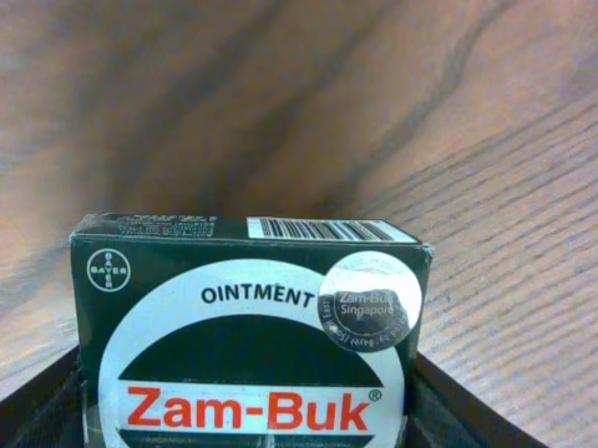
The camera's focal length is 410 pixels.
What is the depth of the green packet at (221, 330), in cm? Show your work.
Physical span ≈ 6.1 cm
Edges: (78, 330), (417, 332)
Apparent span = √((417 − 78)² + (332 − 330)²) = 339 px
Distance from the camera = focal length × physical span ÷ apparent span = 410 × 6.1 ÷ 339 = 7.4 cm
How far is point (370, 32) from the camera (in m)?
0.097
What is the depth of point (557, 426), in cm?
12.2
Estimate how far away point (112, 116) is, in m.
0.102
